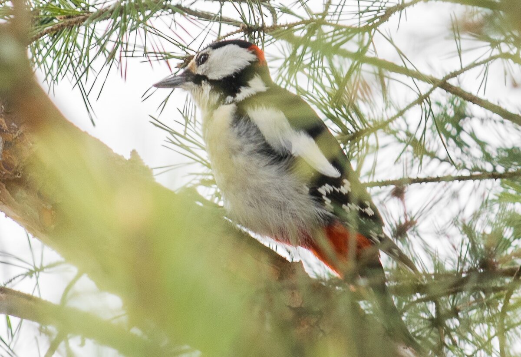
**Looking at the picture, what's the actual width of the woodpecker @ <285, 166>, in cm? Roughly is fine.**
7

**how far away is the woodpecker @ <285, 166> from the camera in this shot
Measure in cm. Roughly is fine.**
44

